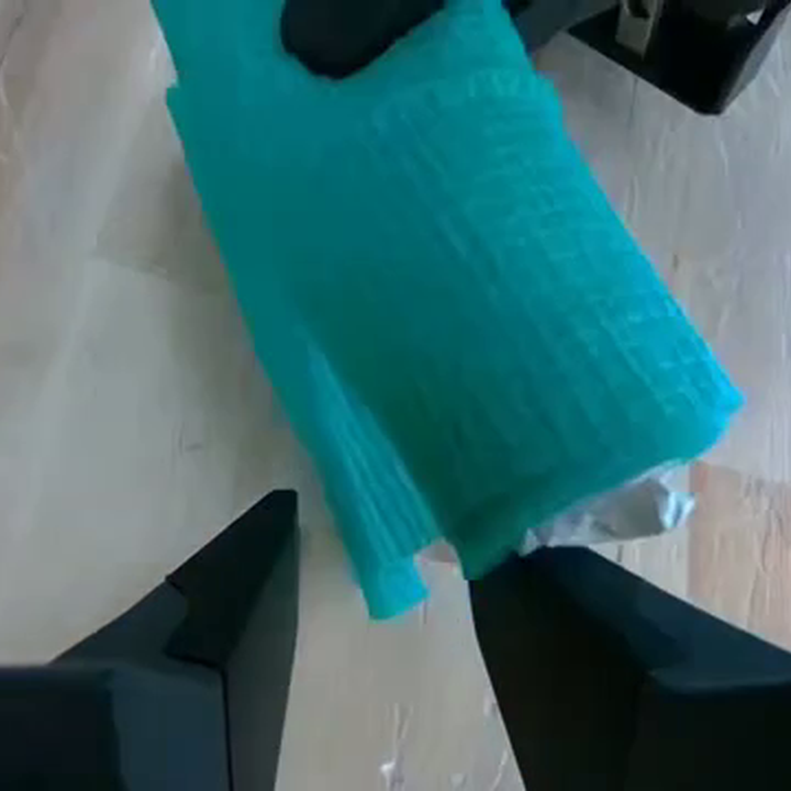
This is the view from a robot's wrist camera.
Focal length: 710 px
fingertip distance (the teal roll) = 41 mm.
